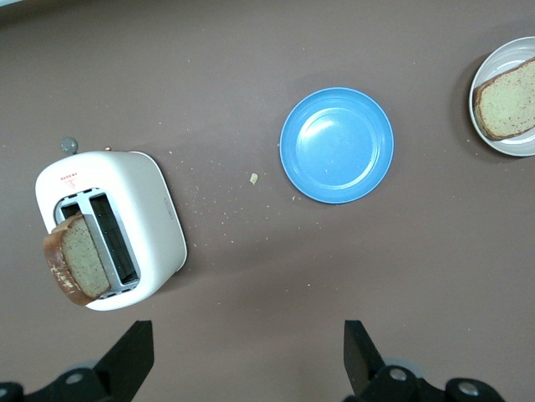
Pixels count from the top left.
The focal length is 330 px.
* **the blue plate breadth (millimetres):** 198
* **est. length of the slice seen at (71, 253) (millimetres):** 102
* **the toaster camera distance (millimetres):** 432
